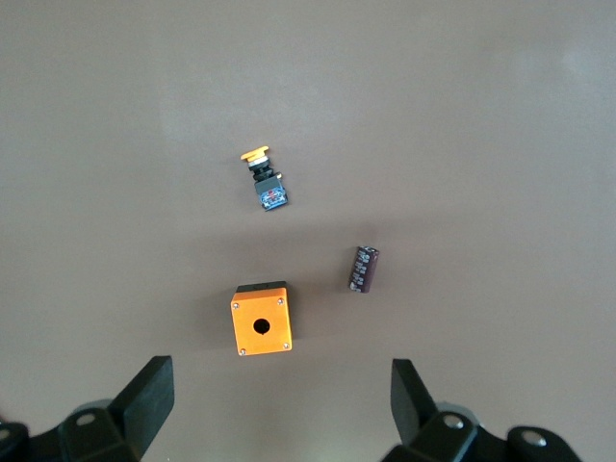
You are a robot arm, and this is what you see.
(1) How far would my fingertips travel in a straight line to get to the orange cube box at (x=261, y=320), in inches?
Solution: 13.4 inches.
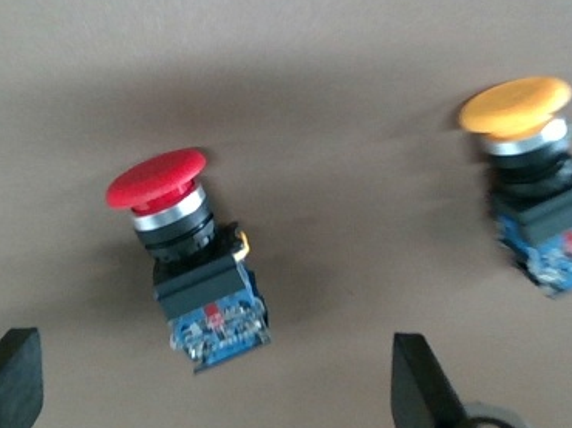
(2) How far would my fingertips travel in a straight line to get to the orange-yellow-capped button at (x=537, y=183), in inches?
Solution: 5.3 inches.
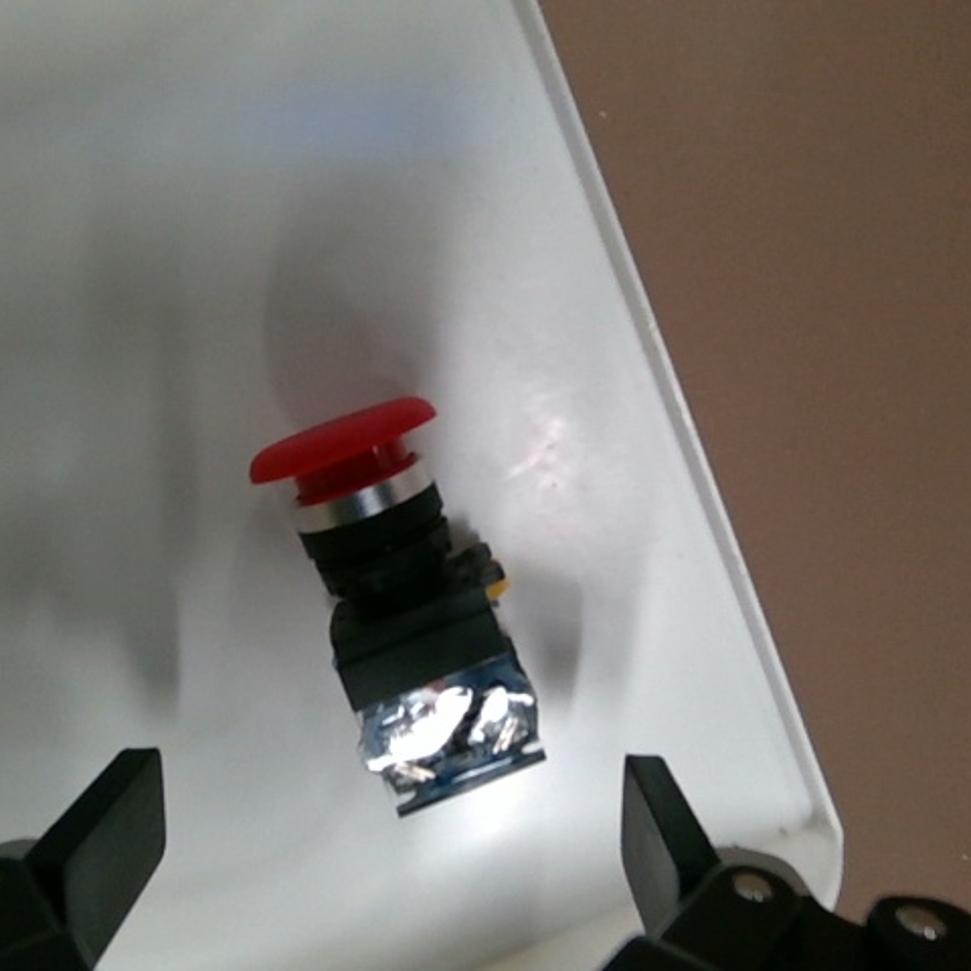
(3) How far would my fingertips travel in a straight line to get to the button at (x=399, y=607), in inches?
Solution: 1.5 inches.
